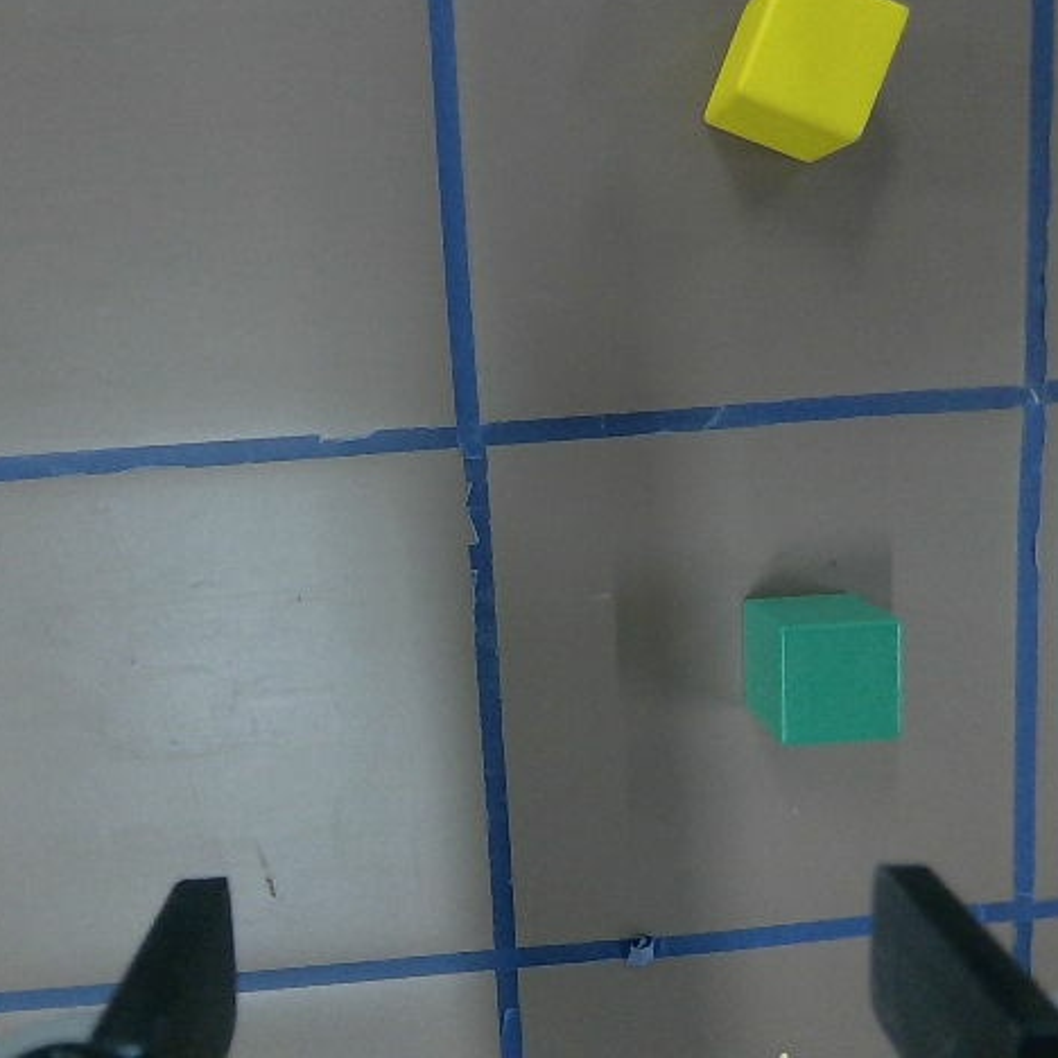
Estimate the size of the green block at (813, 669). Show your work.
Actual span ≈ 6.1 cm
Edge pixels: (747, 671), (901, 667)
Span in the image = sqrt((901 - 747)^2 + (671 - 667)^2) = 154 px
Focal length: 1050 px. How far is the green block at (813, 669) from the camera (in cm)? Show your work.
Depth = focal length * actual span / span in the image = 1050 * 6.1 / 154 = 41.6 cm
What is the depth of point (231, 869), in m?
0.463
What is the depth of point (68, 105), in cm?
41.2
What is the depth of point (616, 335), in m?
0.434
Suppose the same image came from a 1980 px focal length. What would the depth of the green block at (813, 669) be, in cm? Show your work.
Depth = focal length * actual span / span in the image = 1980 * 6.1 / 154 = 78.4 cm
